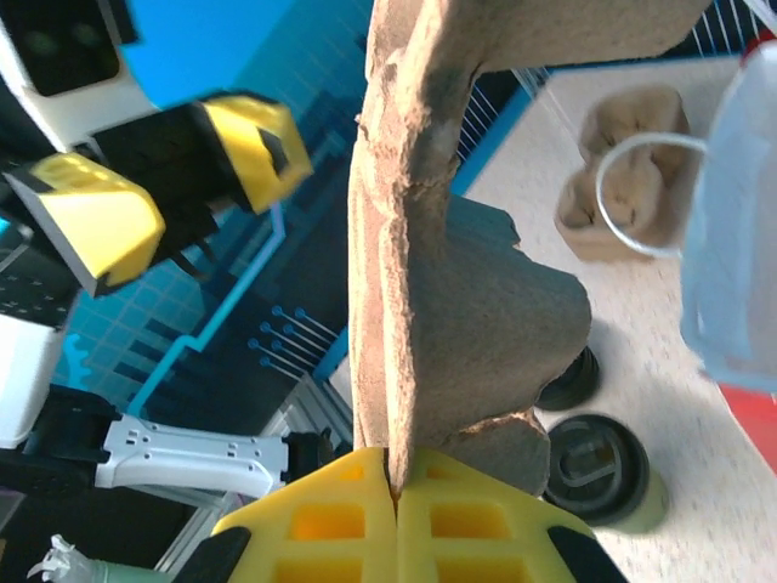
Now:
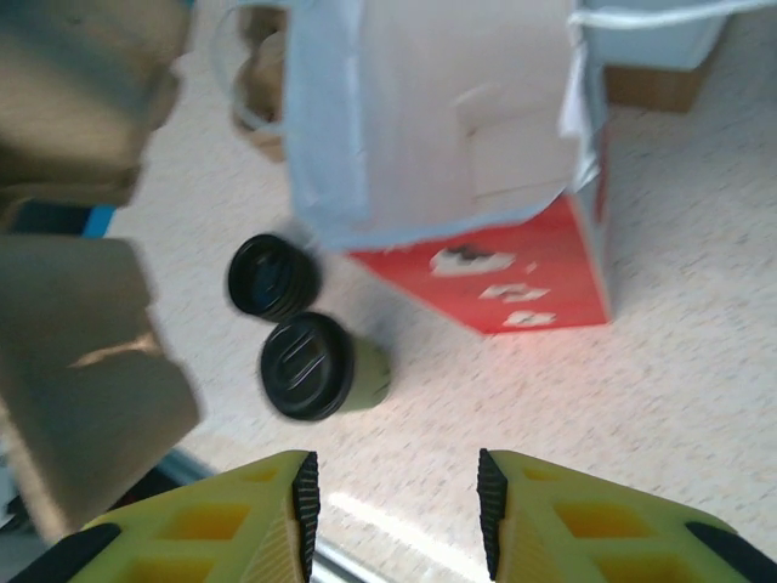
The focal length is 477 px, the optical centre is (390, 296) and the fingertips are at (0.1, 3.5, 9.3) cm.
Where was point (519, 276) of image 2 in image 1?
out of view
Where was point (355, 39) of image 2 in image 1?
[755, 180]
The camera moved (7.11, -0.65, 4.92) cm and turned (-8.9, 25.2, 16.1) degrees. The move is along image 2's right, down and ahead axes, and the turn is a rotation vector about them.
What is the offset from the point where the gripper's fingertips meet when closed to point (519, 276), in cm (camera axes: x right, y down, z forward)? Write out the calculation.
In image 1: out of view, so can't triangulate
Depth by eye ~ 24.9 cm
Right of the camera = (x - centre x) * depth / focal length = (519 - 390) * 24.9 / 477 = 6.7 cm
Down from the camera = (y - centre y) * depth / focal length = (276 - 296) * 24.9 / 477 = -1.0 cm
Offset = (right, down, depth) - fingertips = (6.7, -1.0, 24.9) - (0.1, 3.5, 9.3) = (6.6, -4.5, 15.6) cm
Between the fingers? no
